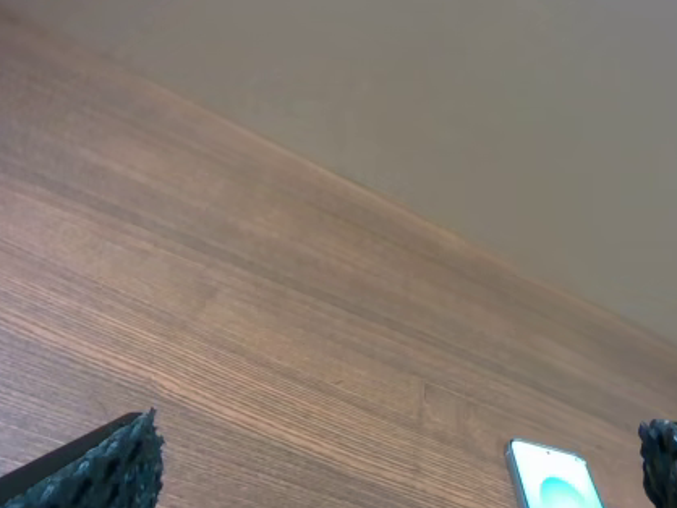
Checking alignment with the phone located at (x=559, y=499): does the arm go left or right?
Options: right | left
right
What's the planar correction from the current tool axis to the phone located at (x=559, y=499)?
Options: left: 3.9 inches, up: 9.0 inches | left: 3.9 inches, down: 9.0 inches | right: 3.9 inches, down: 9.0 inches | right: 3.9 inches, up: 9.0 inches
right: 3.9 inches, down: 9.0 inches
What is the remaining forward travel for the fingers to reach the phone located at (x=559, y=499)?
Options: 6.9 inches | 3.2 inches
6.9 inches
